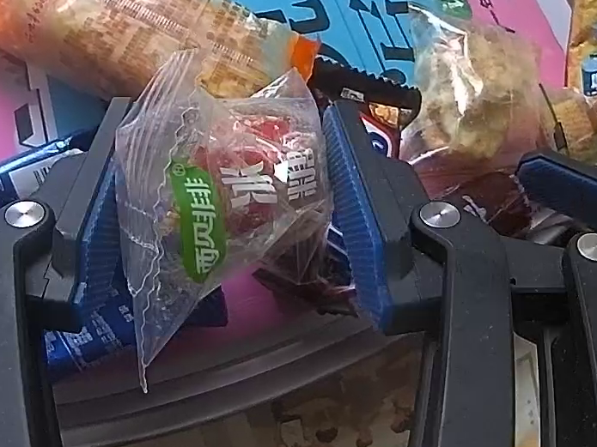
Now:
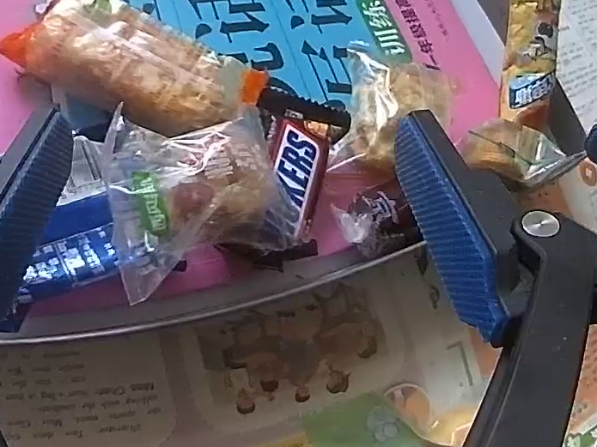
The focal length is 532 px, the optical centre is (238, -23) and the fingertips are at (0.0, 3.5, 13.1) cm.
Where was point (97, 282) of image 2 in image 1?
[109, 361]
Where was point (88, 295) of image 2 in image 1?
[99, 378]
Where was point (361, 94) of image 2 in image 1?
[430, 65]
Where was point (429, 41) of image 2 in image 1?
out of view
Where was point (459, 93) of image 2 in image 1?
[540, 64]
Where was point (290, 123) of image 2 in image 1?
[353, 108]
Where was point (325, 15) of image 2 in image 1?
out of view
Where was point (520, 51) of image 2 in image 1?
out of view
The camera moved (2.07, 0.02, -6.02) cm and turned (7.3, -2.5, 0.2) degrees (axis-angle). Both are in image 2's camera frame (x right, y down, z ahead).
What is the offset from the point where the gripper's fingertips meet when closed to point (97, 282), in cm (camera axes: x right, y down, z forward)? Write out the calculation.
Match in image 1: (109, 361)
Lens distortion: too large to triangulate
Estimated depth ≈ 15.2 cm
Right of the camera ≈ -4.7 cm
Down from the camera ≈ 10.2 cm
Offset = (right, down, depth) − fingertips = (-4.7, 10.2, 15.2) − (0.0, 3.5, 13.1) = (-4.7, 6.7, 2.1) cm
Would closing now pinch that exact spot? no
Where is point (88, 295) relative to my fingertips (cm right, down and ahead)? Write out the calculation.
Match in image 1: (99, 378)
Lens distortion: too large to triangulate
Estimated depth ≈ 15.2 cm
Right of the camera ≈ -5.1 cm
Down from the camera ≈ 10.8 cm
Offset = (right, down, depth) − fingertips = (-5.1, 10.8, 15.2) − (0.0, 3.5, 13.1) = (-5.1, 7.3, 2.1) cm
Would closing now pinch that exact spot? no
